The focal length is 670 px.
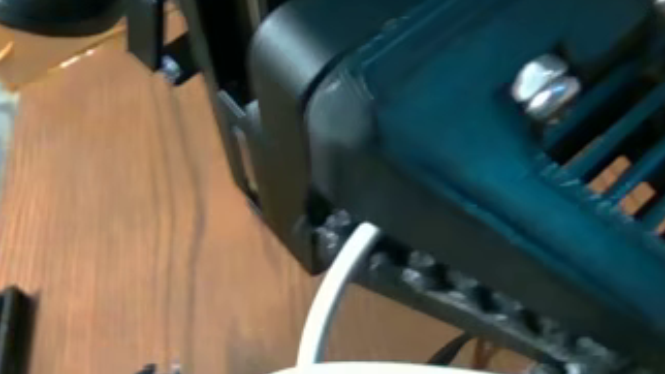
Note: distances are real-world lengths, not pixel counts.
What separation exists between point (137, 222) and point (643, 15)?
51.4cm

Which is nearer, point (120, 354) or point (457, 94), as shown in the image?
point (457, 94)

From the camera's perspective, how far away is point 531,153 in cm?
6.2

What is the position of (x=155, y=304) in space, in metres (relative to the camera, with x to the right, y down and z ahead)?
(-0.124, 0.083, 0.474)

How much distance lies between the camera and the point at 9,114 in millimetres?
822

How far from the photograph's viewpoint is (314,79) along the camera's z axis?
61 mm

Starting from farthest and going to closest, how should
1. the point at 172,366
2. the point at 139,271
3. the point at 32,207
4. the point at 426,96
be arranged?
the point at 32,207
the point at 139,271
the point at 172,366
the point at 426,96

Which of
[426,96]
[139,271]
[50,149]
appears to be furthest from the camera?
[50,149]

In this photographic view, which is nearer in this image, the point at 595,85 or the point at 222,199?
the point at 595,85

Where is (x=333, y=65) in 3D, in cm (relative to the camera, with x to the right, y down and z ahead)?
(0.0, -1.1, 6.0)

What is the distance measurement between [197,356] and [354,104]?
1.310 feet

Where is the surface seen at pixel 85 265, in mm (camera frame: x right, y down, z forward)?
(-196, 62, 532)

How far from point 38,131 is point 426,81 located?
721 mm

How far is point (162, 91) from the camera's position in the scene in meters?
0.659

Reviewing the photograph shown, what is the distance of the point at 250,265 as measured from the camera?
0.464m

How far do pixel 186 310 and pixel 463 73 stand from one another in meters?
0.424

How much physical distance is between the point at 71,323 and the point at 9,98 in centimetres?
42.3

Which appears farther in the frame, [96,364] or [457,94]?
[96,364]

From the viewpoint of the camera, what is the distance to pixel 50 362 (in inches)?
18.78

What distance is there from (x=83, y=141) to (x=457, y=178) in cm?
65.2

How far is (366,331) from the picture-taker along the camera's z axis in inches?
15.49

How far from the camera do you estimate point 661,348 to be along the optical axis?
64mm

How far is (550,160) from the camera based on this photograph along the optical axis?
6.2 cm
